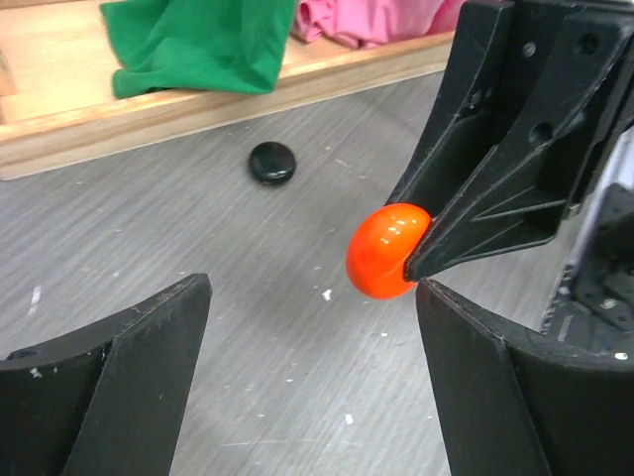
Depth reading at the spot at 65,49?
16.5 inches.
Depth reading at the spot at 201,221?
14.3 inches.
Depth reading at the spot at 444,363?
4.6 inches.
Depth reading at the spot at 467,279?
15.6 inches.
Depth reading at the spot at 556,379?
2.5 inches.
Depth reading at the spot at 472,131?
7.5 inches.
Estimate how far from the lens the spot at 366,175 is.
16.8 inches.
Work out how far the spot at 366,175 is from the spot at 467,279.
6.0 inches.
